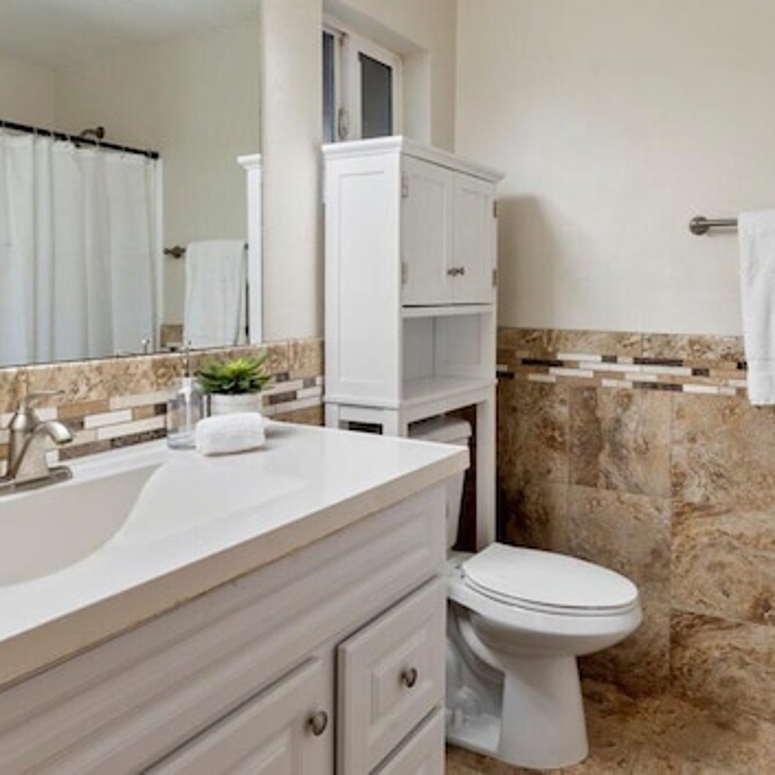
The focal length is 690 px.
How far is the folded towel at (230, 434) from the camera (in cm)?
125.7
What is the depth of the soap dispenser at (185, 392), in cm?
133.5
